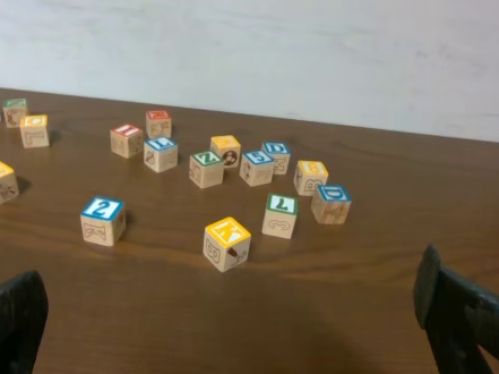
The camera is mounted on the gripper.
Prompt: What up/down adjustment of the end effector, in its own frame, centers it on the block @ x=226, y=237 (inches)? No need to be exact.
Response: Down: 4 inches.

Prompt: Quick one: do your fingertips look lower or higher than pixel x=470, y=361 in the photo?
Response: Higher.

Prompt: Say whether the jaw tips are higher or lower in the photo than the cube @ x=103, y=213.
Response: Lower.

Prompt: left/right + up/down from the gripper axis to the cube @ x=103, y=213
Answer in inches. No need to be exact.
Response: Left: 4 inches, down: 4 inches.

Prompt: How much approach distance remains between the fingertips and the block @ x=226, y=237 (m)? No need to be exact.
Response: 0.19 metres.

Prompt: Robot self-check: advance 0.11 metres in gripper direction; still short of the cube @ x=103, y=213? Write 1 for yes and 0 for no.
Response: 1

